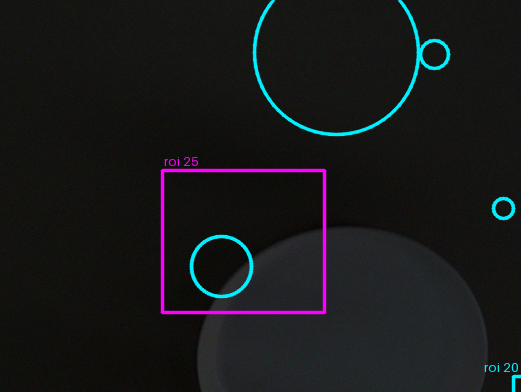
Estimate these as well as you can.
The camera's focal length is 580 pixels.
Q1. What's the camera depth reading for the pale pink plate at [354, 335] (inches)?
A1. 14.8

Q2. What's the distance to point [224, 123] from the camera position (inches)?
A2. 13.7

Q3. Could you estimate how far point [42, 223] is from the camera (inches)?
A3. 14.2

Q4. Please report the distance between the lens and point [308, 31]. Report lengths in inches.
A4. 13.3

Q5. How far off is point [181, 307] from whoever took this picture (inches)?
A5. 14.7

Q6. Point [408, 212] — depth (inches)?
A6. 14.2

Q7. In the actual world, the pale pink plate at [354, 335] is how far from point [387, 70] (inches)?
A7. 6.5

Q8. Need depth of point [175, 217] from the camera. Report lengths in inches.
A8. 14.2

